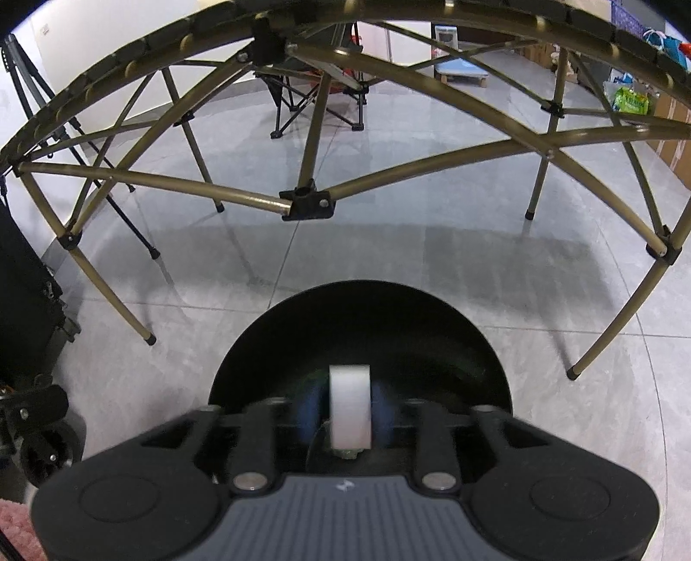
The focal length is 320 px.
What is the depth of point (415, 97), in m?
1.22
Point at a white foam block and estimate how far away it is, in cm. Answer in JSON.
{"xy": [351, 398], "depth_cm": 11.8}
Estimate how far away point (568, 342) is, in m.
0.49
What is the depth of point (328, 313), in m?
0.28
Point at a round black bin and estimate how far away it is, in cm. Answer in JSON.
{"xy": [421, 347], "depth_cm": 26.4}
